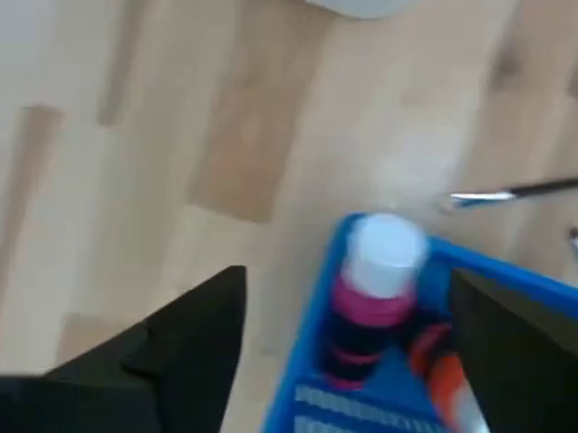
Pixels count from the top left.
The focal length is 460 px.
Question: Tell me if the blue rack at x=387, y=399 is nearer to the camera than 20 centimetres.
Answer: Nope.

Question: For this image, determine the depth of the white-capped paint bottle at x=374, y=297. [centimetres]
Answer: About 17.8 centimetres.

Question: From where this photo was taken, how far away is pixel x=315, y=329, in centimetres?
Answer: About 20.2 centimetres.

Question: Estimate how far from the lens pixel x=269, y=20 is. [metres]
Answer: About 0.231 metres.

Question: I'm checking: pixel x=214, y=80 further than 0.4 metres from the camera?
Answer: Nope.

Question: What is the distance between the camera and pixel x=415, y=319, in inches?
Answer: About 9.5 inches.

